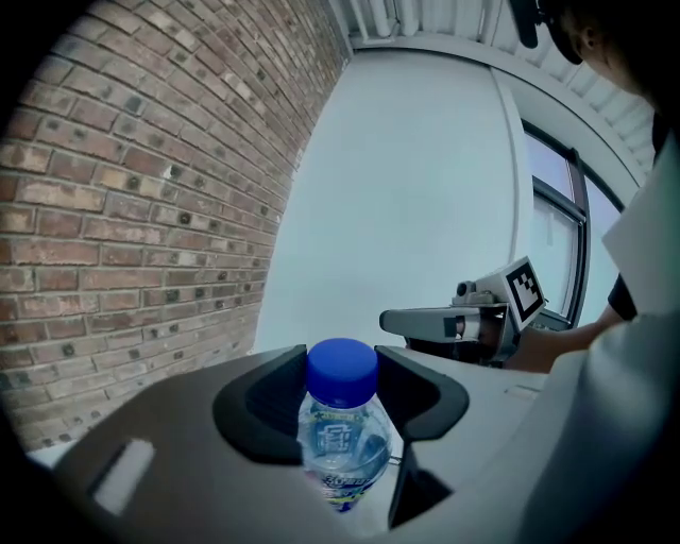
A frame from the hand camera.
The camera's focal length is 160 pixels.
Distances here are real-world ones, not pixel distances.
The estimated distance from the point at (313, 316) to the point at (362, 286) is 26.9cm.
Taking depth into account, the point at (332, 234) and the point at (448, 140) are 76.1cm apart.
The scene depth at the point at (272, 226) is 71.8cm.
Measured from the camera, the point at (242, 221) is 55.2cm away.
The estimated depth of the point at (332, 234) from the camera is 70.5cm.
distance from the point at (272, 226) to the point at (242, 221) is roughly 17.6cm
Relative to the camera, the point at (388, 200) sits at a depth of 64.7cm.
Looking through the camera, the point at (362, 286) is about 67.8cm away.
